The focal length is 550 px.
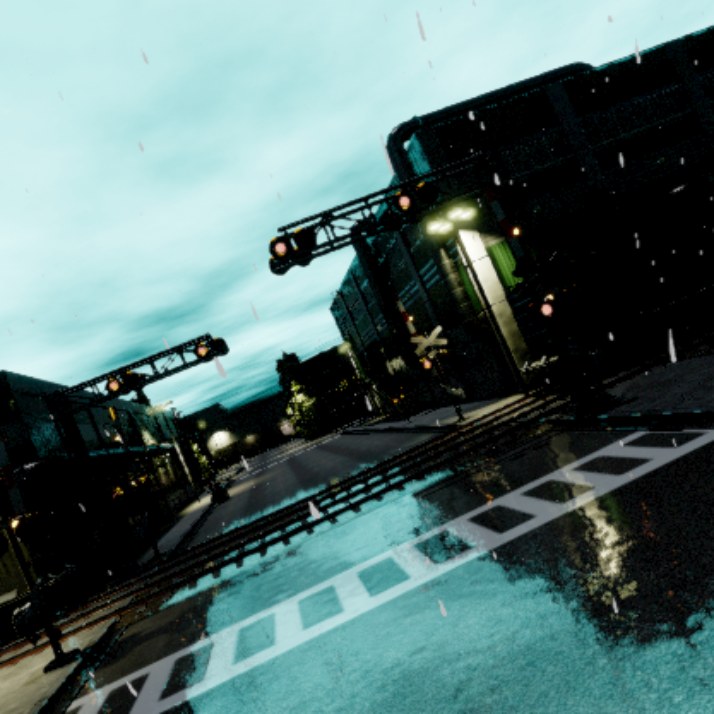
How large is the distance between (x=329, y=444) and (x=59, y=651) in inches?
1874

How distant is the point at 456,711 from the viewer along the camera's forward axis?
19.0ft

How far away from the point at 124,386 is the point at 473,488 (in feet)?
58.4

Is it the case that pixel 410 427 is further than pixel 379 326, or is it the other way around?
pixel 379 326

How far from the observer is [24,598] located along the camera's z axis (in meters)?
19.6

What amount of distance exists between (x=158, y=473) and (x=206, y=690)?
139 feet

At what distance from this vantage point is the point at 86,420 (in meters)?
34.6

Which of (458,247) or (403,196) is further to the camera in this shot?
(458,247)

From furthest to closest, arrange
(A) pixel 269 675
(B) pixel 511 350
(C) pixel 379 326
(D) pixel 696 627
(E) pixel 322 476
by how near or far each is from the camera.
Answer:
(C) pixel 379 326, (E) pixel 322 476, (B) pixel 511 350, (A) pixel 269 675, (D) pixel 696 627

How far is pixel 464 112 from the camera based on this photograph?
3150 centimetres

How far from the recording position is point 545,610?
7.16 m

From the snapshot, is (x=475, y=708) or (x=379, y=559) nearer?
(x=475, y=708)

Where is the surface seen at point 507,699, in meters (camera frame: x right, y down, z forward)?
(1.60, 3.65, 5.66)

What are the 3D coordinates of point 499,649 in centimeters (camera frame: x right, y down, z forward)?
(176, 366, 666)

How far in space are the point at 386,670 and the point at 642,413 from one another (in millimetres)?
10353

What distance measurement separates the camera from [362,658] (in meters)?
7.85

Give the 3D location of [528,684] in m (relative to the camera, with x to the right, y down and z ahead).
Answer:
(1.85, 3.56, 5.79)

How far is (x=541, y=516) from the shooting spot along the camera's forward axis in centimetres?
1074

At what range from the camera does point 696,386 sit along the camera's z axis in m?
15.1

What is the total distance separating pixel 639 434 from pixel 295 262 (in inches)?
431

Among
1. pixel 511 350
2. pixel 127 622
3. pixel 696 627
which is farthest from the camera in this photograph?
pixel 511 350

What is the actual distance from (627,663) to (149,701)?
27.0 feet

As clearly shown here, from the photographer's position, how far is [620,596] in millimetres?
6781
